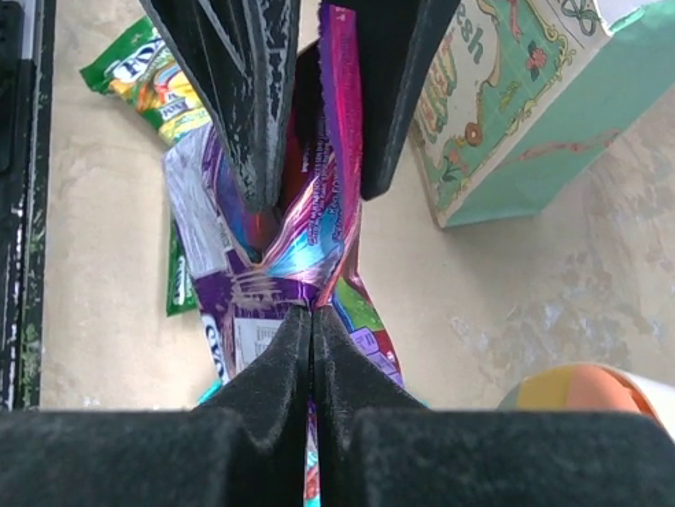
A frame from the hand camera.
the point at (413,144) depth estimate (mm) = 553
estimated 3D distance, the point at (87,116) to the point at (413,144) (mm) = 330
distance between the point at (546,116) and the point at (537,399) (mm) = 186
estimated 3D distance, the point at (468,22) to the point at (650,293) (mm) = 326
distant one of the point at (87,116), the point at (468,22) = point at (87,116)
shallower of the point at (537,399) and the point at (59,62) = point at (537,399)
